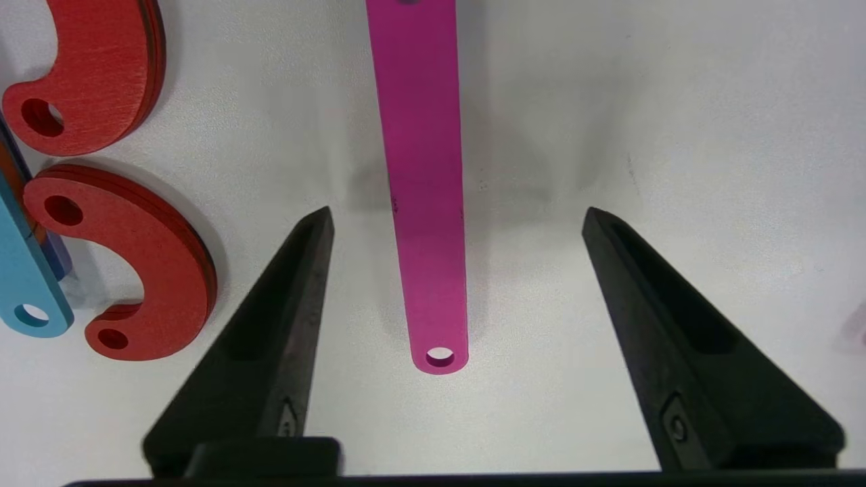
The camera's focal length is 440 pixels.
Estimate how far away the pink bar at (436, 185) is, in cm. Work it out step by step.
Physical size ≈ 1.9 cm
Endpoints: (389, 188), (462, 184)
Size in the image = √((462 - 389)² + (188 - 184)²) = 73 px
Distance from the camera = focal length · physical size / size in the image = 440 · 1.9 / 73 = 11.5 cm
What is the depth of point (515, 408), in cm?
18.3
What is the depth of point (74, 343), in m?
0.163
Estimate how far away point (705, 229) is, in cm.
13.9
